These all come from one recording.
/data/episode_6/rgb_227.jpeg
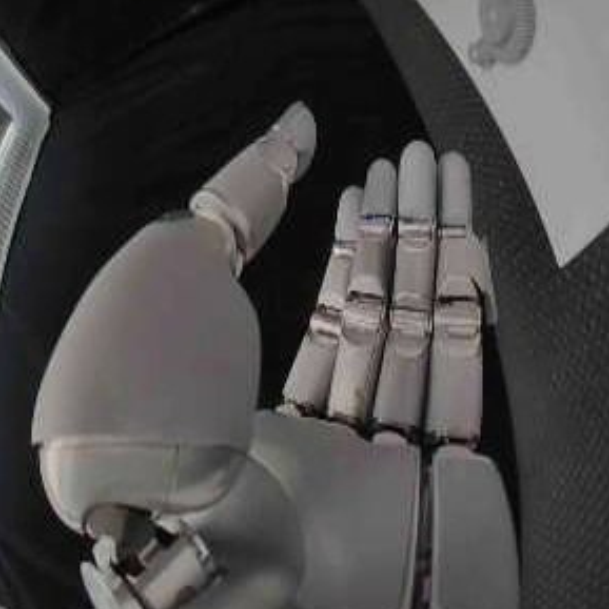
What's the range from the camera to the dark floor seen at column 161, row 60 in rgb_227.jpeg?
42.8in
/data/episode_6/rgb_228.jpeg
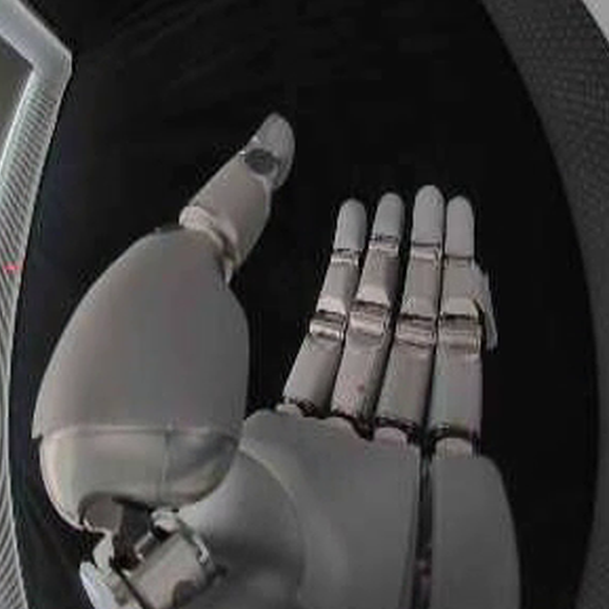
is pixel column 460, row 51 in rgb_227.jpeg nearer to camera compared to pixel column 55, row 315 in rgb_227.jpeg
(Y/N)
Y
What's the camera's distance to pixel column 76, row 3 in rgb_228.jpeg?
33.1in
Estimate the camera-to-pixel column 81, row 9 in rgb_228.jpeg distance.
34.9in
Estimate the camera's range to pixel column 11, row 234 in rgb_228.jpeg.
33.3in
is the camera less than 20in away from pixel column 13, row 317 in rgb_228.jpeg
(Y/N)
N
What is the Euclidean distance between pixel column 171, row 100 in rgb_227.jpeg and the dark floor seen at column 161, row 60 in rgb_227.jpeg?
12.4in
